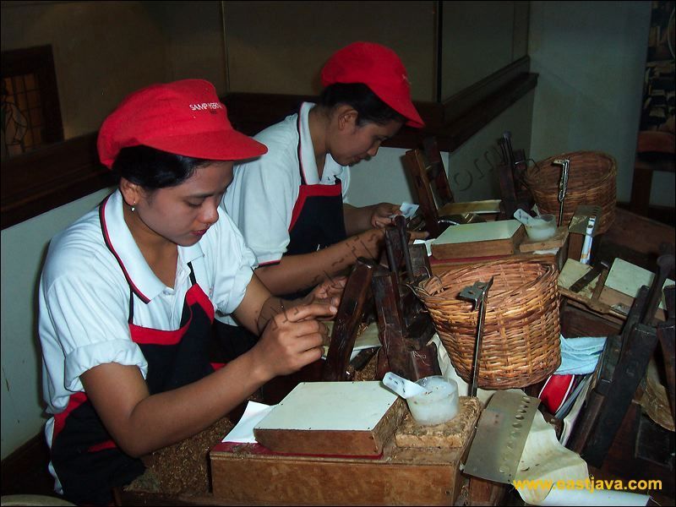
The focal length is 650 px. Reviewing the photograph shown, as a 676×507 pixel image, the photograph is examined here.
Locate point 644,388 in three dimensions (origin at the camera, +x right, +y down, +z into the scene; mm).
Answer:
(776, 342, 1641)

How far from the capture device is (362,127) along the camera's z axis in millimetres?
2236

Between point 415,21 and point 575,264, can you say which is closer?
point 575,264

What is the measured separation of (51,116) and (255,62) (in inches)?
72.1

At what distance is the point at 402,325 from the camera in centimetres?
147

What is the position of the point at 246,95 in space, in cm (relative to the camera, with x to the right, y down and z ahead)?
(-58, -100, 410)

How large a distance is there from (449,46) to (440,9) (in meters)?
0.36

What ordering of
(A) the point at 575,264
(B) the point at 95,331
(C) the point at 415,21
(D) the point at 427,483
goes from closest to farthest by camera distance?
(D) the point at 427,483
(B) the point at 95,331
(A) the point at 575,264
(C) the point at 415,21

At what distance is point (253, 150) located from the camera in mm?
1468

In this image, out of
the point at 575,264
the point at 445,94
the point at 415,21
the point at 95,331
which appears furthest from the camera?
the point at 415,21

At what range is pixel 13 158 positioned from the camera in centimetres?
245

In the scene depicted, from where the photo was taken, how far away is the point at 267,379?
1.41m

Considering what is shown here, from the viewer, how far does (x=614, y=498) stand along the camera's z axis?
1.17 m

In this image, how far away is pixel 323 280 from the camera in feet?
7.50

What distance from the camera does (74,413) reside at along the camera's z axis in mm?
1542

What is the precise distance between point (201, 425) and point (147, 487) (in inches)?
8.7

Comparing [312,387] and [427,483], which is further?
[312,387]

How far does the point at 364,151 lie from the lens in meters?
2.33

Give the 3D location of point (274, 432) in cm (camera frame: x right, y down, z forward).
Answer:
(-12, 34, 123)

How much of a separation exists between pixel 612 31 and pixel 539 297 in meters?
4.57

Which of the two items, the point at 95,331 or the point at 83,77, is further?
the point at 83,77

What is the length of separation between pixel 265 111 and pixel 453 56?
47.4 inches

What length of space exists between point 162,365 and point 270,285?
668mm
